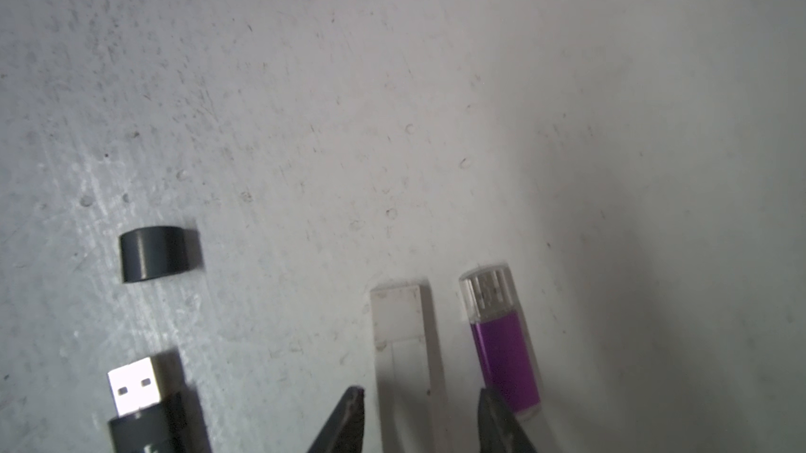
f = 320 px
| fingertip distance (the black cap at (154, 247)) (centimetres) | 9.4 |
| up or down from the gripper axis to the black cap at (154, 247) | up |
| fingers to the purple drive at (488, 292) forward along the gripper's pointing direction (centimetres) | 2.9 |
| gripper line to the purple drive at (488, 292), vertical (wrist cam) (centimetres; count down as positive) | -1.6 |
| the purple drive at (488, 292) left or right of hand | right |
